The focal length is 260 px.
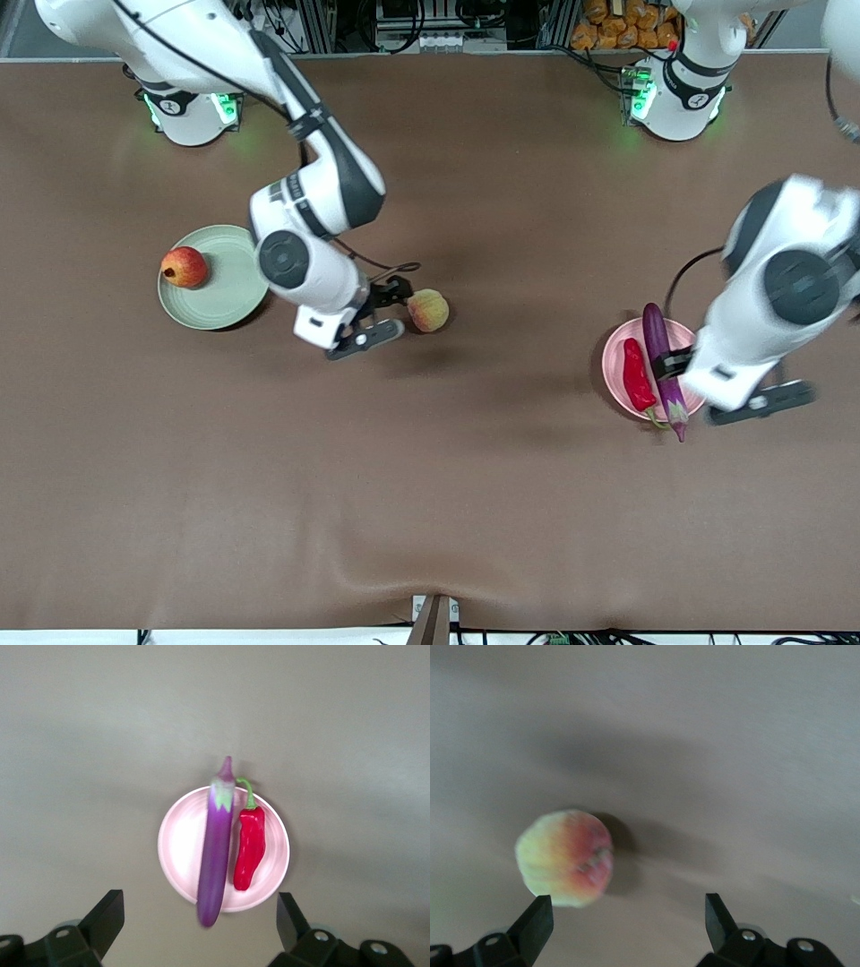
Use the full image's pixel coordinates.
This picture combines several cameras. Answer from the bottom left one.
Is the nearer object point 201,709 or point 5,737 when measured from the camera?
point 201,709

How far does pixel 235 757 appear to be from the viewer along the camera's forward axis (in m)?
0.391

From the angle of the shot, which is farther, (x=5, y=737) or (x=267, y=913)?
(x=5, y=737)

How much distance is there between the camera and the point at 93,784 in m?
0.440

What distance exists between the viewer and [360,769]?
363 millimetres

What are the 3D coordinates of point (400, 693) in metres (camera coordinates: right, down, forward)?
(0.240, -0.151, 0.339)

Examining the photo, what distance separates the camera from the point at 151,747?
0.411 m

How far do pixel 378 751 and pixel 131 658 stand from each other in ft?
1.260

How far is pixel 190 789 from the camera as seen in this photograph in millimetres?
412

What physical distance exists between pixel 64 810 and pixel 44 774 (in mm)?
70

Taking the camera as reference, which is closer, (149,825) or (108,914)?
(108,914)

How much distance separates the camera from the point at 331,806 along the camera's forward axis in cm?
37.8

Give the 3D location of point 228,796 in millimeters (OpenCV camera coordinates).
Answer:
(15, -16, 339)

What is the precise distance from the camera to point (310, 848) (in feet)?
1.293

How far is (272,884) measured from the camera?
0.392 metres

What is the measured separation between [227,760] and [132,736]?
0.173m

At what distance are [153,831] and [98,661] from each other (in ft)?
0.921

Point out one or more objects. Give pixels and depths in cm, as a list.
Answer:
- chili [250, 847]: 36.8 cm
- eggplant [218, 853]: 36.1 cm
- plate [182, 847]: 42.0 cm
